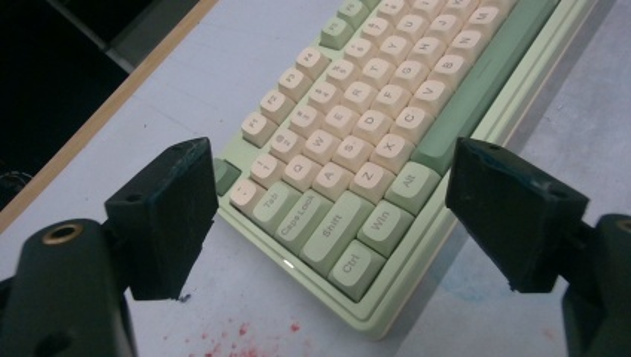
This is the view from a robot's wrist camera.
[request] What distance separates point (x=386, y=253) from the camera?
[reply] 14.4 cm.
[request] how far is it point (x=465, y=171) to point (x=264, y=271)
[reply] 13.4 cm.
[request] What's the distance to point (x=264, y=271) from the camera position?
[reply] 19.2 cm.
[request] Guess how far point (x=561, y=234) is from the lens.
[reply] 7.1 cm.
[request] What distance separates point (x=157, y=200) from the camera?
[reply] 7.2 cm.
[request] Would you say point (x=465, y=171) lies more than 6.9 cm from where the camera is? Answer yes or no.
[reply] Yes.
